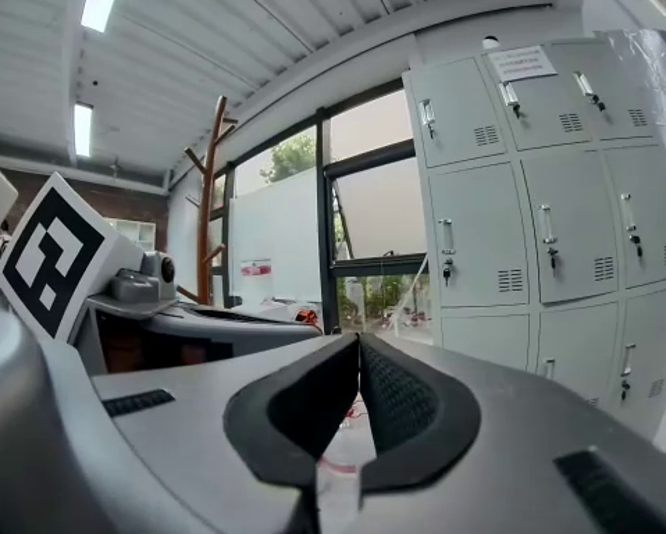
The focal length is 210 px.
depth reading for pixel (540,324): 0.43 m
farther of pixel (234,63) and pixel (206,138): pixel (206,138)
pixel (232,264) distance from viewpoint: 2.72 m
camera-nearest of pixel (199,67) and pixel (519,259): pixel (519,259)
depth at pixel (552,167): 0.36 m
